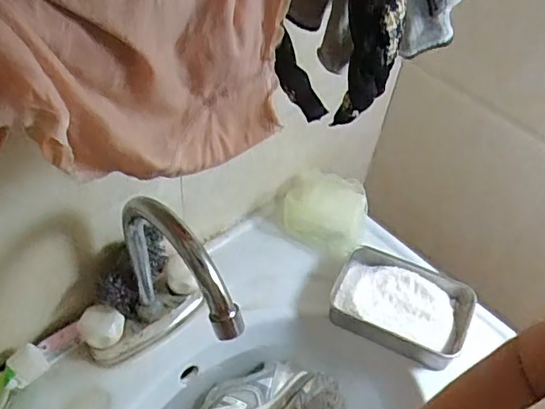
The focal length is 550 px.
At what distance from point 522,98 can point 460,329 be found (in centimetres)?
28.7

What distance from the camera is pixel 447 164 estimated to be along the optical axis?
75.5 centimetres

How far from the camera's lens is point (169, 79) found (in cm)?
30.1

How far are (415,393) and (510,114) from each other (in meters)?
0.358

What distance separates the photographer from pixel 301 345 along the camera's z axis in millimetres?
632

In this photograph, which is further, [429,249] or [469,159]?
[429,249]

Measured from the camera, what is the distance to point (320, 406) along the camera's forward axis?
56.7cm

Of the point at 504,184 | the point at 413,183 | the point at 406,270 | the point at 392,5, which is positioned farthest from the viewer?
the point at 413,183

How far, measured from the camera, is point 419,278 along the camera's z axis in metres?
0.615

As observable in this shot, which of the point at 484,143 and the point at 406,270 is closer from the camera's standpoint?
the point at 406,270

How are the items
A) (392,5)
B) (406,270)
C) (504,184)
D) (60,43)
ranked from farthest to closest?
(504,184)
(406,270)
(392,5)
(60,43)

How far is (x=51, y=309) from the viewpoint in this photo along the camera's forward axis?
54.4 cm

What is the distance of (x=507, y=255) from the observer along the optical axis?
70.2cm

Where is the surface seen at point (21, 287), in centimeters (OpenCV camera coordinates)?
(-23.0, 7.6, 50.7)

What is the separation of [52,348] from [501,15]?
58.2 centimetres

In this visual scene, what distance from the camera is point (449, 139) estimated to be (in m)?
0.735

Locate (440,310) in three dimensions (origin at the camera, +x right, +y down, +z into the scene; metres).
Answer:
(0.183, 0.115, 0.599)

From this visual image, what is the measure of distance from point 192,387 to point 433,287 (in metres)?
0.288

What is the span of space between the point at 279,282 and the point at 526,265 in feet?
1.007

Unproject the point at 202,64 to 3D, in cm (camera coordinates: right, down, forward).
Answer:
(-4.0, -7.9, 31.3)

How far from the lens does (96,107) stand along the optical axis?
0.278 metres

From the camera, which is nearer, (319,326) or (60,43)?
(60,43)

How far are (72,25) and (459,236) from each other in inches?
25.13
